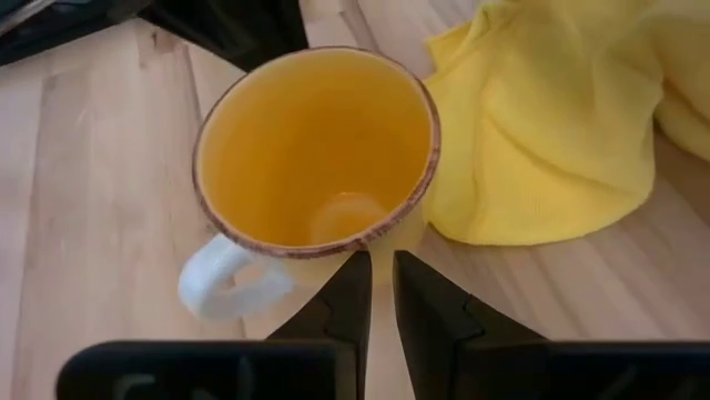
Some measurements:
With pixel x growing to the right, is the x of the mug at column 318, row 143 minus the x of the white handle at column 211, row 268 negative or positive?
positive
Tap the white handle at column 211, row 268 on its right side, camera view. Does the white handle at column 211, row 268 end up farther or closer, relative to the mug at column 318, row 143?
farther
